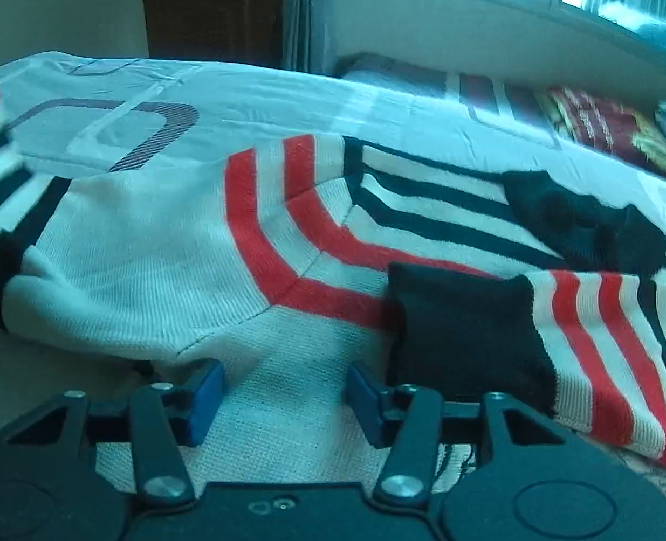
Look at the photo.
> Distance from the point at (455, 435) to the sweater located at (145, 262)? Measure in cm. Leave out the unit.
16.0
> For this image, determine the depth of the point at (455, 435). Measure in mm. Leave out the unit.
88
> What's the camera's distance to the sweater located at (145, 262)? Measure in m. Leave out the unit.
0.182
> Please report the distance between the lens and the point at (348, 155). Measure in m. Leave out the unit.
0.259
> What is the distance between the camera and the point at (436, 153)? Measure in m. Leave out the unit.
0.333
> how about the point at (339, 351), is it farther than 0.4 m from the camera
no
